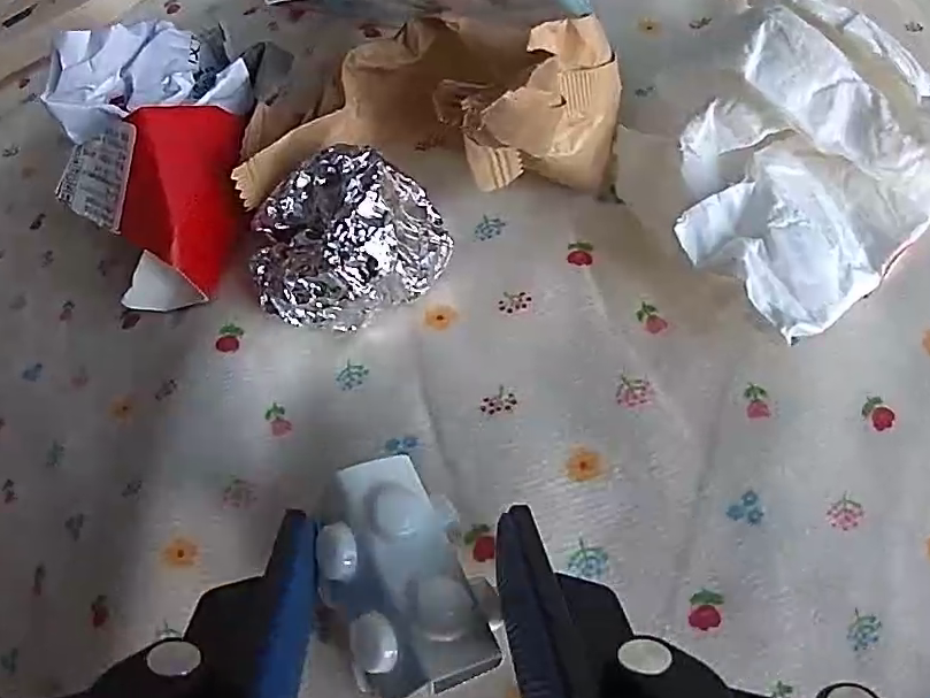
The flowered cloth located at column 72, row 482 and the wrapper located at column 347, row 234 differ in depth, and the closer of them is the wrapper.
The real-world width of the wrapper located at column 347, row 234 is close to 0.045 metres.
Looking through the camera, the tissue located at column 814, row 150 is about 0.142 metres away.
